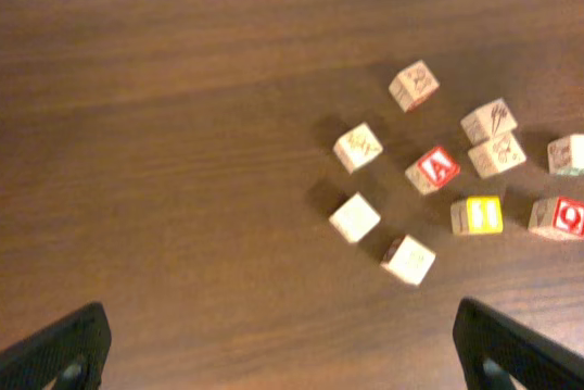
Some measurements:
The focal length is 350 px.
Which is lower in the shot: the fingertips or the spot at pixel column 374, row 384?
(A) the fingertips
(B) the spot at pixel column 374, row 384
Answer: (B) the spot at pixel column 374, row 384
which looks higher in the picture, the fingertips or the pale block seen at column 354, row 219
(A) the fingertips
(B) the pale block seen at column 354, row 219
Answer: (B) the pale block seen at column 354, row 219
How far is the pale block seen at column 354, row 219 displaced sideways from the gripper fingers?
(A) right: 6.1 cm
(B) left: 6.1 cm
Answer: (A) right: 6.1 cm
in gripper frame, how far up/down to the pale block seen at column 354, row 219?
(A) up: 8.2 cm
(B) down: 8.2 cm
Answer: (B) down: 8.2 cm
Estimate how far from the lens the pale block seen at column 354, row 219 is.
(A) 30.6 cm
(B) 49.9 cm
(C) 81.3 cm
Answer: (A) 30.6 cm
